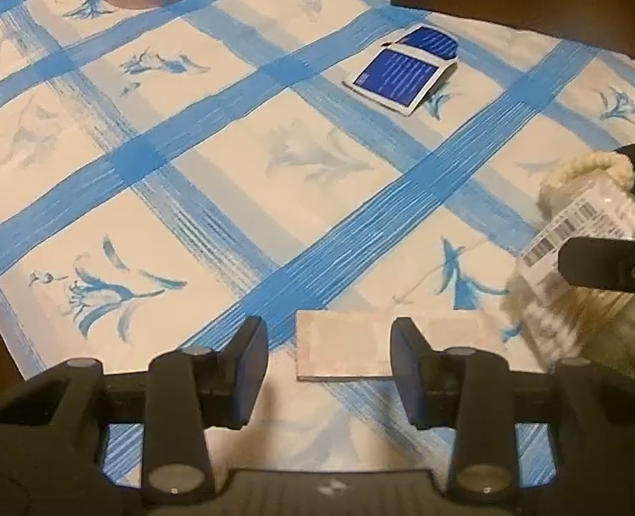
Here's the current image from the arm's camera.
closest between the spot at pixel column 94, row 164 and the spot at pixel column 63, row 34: the spot at pixel column 94, row 164
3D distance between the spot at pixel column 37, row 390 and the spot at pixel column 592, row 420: 9 cm
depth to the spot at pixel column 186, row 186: 26 cm
